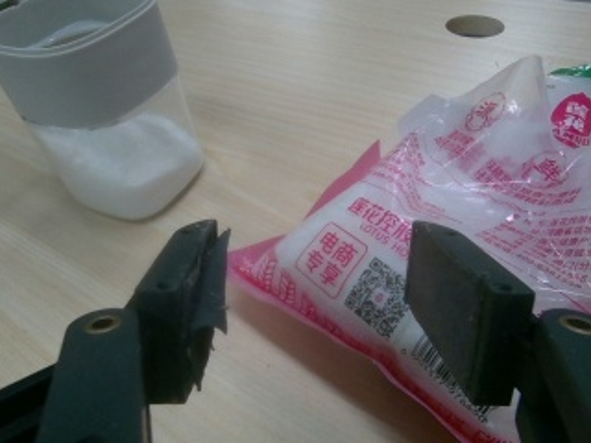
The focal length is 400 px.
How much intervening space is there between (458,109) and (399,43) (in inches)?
7.66

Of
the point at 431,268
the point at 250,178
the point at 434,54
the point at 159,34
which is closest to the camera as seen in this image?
the point at 431,268

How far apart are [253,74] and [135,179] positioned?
6.76 inches

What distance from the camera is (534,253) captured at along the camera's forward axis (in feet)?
0.447

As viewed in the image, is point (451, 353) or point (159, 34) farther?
point (159, 34)

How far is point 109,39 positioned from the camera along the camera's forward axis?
0.542 feet

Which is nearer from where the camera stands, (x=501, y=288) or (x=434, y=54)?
(x=501, y=288)

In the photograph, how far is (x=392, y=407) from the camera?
0.157 meters

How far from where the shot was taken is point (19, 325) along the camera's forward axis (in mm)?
192

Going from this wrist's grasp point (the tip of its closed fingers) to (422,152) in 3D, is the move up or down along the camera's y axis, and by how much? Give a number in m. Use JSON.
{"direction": "up", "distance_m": 0.038}

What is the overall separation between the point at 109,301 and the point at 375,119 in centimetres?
20.8

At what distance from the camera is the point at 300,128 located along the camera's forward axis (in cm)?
28.5

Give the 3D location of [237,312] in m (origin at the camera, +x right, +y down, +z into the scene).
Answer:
(-0.028, 0.043, 0.189)

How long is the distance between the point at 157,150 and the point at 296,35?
0.234 m

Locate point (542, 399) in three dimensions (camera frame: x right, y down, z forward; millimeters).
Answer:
(39, 28, 65)

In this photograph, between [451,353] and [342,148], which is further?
[342,148]

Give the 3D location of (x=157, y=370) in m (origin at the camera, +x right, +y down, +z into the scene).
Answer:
(-0.024, 0.026, 0.068)

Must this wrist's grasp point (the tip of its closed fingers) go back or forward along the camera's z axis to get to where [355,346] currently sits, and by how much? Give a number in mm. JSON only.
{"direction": "forward", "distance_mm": 38}

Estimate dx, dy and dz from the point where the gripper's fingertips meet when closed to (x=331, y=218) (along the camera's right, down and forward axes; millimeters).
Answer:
(11, -8, 55)

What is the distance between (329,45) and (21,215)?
286 millimetres

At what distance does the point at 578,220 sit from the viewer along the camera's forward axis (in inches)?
5.68

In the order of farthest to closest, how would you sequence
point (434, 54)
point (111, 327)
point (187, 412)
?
point (434, 54) > point (187, 412) > point (111, 327)

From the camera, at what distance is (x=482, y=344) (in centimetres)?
7.2

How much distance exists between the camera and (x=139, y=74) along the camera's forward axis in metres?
0.184

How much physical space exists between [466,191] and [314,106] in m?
0.157

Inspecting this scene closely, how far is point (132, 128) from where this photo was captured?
7.70 inches

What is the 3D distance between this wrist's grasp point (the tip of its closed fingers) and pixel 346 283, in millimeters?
45
